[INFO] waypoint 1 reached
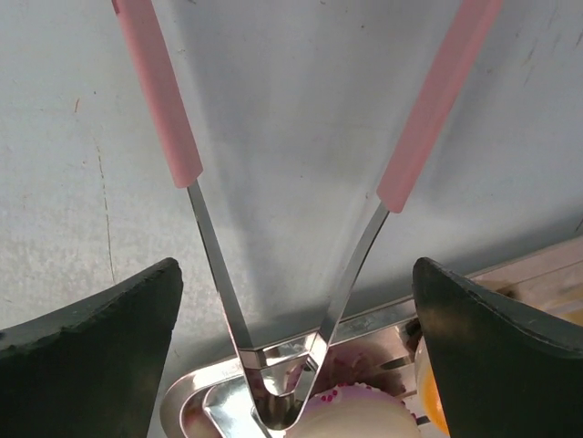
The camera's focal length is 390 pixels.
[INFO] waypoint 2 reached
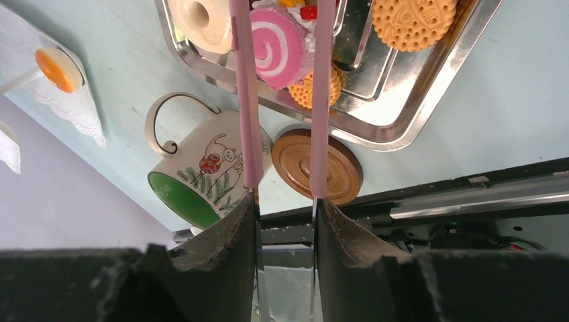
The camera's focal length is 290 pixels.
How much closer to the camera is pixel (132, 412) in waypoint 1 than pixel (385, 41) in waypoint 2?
3.2 inches
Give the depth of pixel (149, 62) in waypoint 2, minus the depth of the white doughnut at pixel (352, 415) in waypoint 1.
7.0 inches
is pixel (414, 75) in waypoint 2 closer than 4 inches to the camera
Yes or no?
no
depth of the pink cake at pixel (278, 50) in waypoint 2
about 7.9 inches
